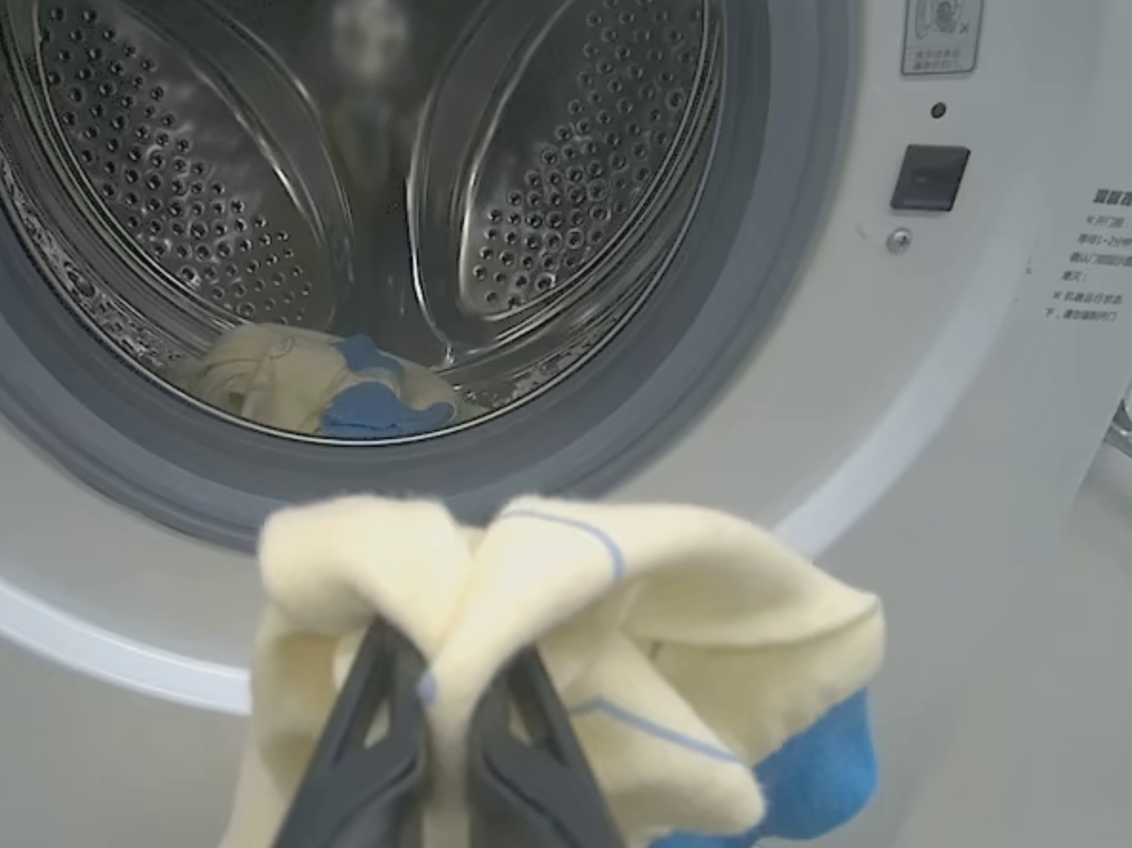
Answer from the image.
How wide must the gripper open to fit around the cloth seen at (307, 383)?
Something like 0.045 metres.
